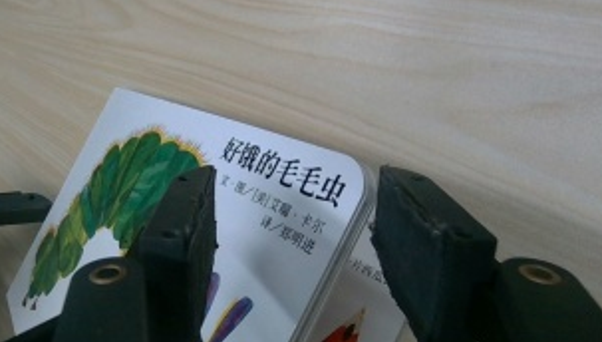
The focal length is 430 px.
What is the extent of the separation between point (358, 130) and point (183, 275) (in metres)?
0.126

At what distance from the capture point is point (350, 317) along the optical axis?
162 millimetres

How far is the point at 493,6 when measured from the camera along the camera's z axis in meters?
0.175

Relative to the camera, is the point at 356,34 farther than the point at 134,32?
No

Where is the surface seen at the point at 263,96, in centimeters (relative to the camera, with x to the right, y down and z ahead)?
(-1.9, -3.6, 20.7)

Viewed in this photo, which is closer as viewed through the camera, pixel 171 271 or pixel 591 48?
pixel 171 271

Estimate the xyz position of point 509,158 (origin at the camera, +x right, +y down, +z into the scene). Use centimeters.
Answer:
(7.2, -0.4, 15.8)

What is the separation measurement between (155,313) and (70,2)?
0.310 meters

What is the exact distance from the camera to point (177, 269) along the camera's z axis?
0.069 metres

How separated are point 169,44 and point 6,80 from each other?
0.162 meters

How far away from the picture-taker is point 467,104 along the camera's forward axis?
0.168 metres

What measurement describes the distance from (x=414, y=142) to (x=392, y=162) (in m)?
0.011

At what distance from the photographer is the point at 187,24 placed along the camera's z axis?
0.243 m

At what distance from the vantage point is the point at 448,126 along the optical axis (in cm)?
16.9

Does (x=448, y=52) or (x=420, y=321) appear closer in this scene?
(x=420, y=321)

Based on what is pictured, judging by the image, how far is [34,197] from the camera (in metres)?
0.226

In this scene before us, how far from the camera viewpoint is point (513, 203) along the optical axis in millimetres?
153

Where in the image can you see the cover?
(275, 201)
